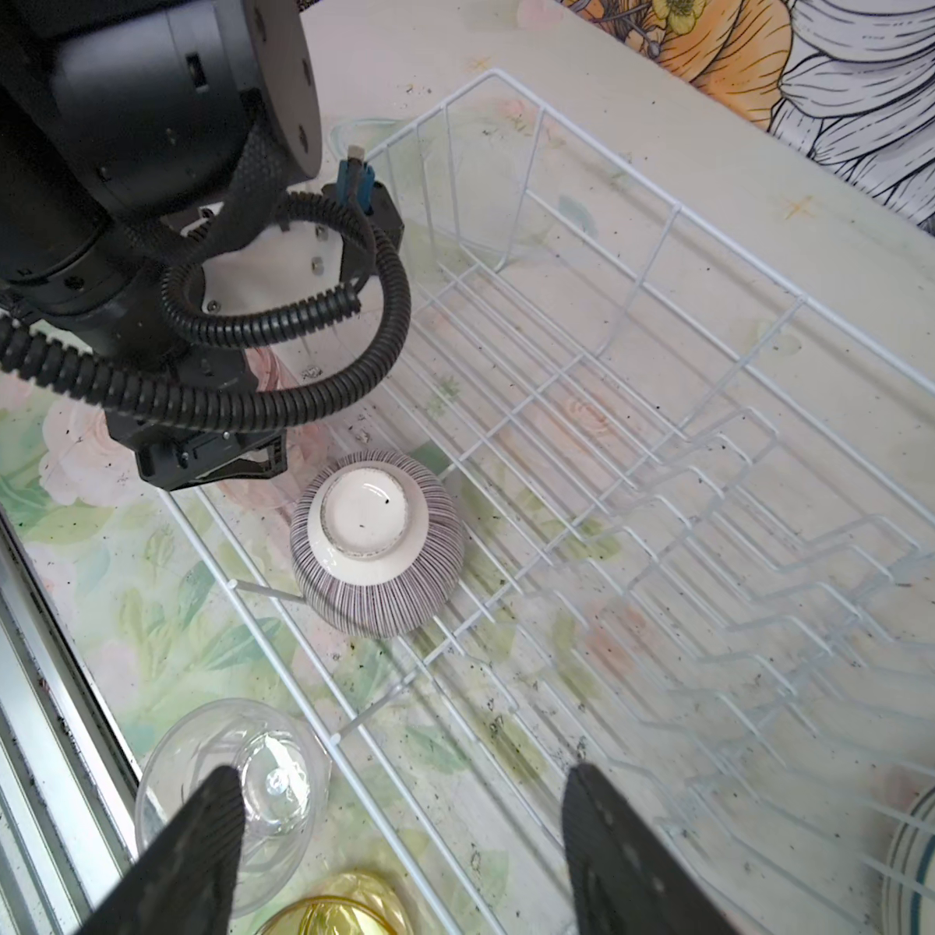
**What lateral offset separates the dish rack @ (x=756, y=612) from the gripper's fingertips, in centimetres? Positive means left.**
-23.2

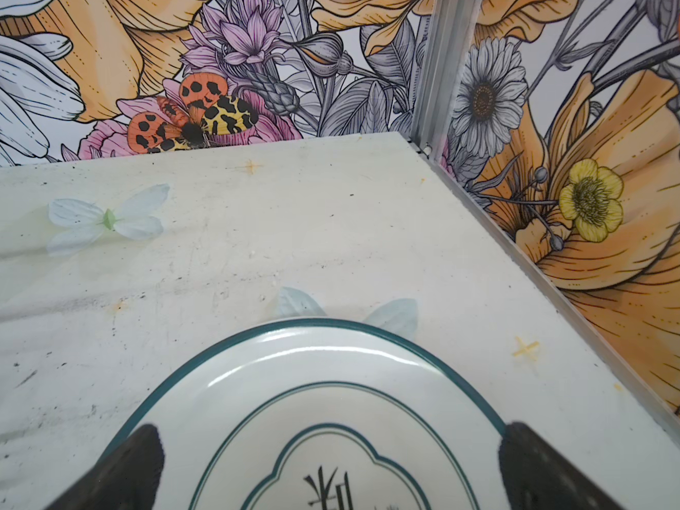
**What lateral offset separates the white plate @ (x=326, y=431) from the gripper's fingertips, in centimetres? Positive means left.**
0.1

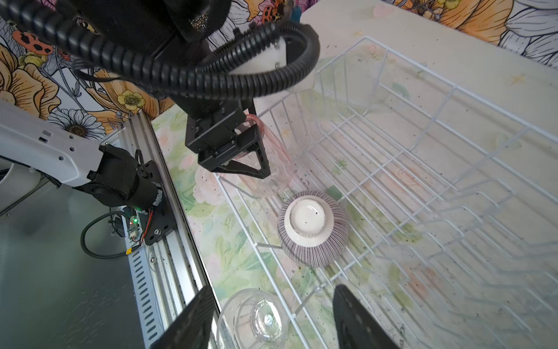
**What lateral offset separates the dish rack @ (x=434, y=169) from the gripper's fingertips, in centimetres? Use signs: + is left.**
-27.5

